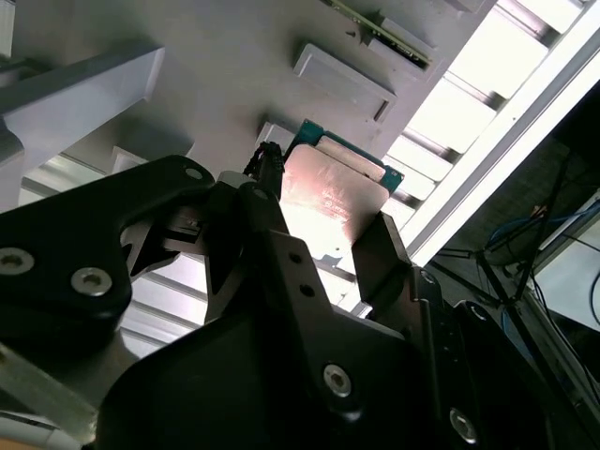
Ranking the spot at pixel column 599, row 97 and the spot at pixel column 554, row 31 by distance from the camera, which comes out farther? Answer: the spot at pixel column 599, row 97
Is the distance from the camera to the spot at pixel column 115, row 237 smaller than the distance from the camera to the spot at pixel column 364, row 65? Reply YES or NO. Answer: YES
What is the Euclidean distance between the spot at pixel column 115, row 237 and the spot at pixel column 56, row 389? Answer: 1.2 inches
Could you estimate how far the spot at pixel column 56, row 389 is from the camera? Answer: 2.3 inches
